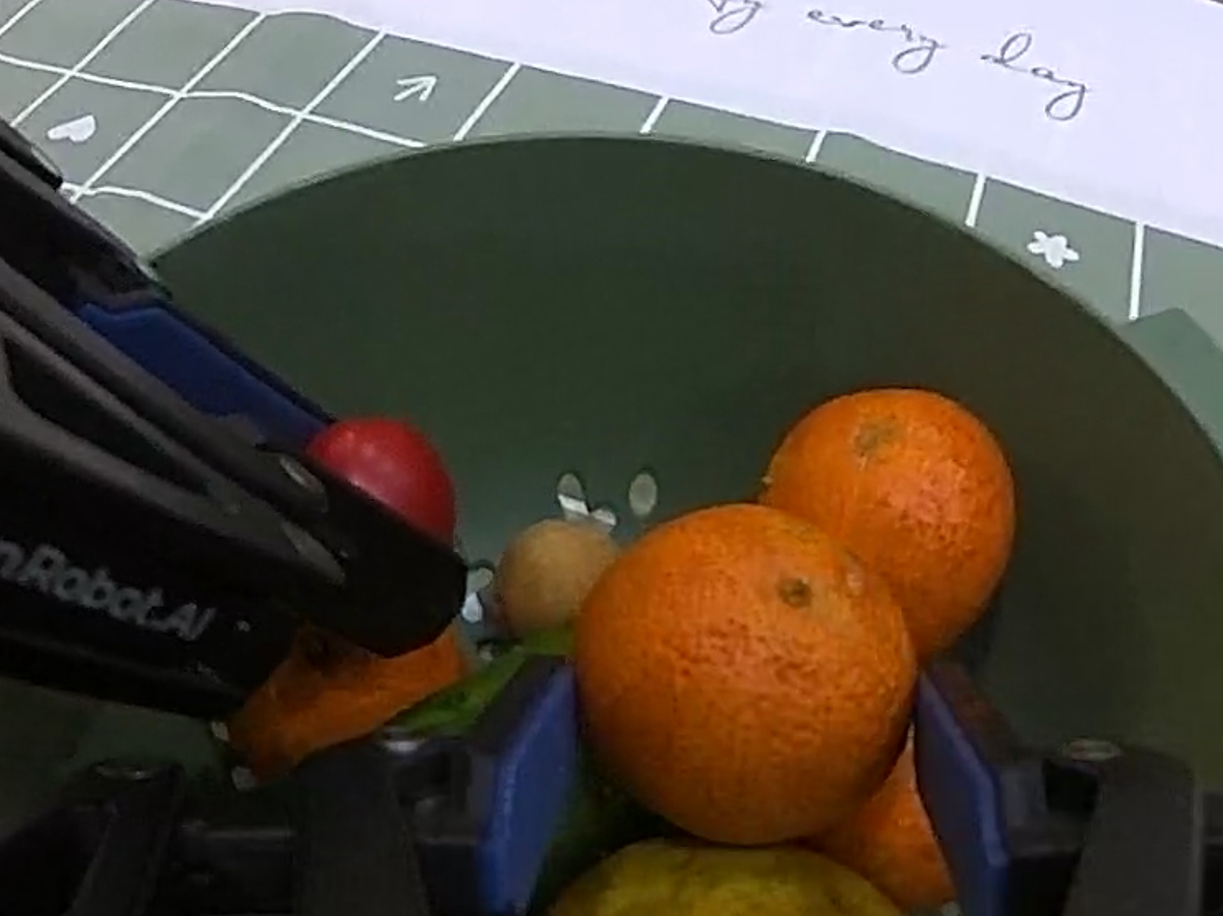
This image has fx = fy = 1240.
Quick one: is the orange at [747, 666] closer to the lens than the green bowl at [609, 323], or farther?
closer
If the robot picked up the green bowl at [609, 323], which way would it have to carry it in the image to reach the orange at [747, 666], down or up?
down
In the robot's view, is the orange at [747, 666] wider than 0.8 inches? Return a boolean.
true
